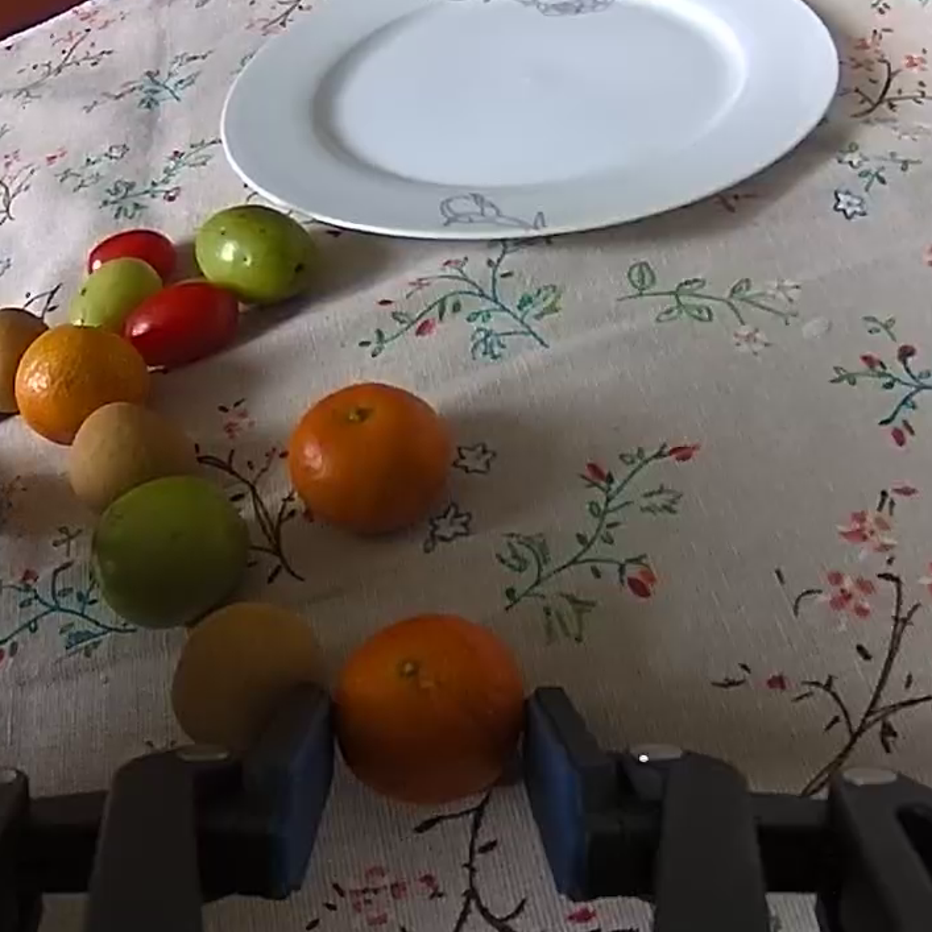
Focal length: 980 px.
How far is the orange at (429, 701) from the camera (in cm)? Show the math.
True size ~ 2.8 cm
Endpoints: (429, 614), (429, 803)
Size in the image = 803 - 614 = 189 px
Depth = focal length * true size / size in the image = 980 * 2.8 / 189 = 14.5 cm
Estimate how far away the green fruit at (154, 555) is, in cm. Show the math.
True size ~ 3.2 cm
Endpoints: (95, 570), (247, 532)
Size in the image = sqrt((247 - 95)**2 + (570 - 532)**2) = 157 px
Depth = focal length * true size / size in the image = 980 * 3.2 / 157 = 20.0 cm
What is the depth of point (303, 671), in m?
0.17
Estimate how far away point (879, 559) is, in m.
0.17
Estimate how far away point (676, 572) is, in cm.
18.5
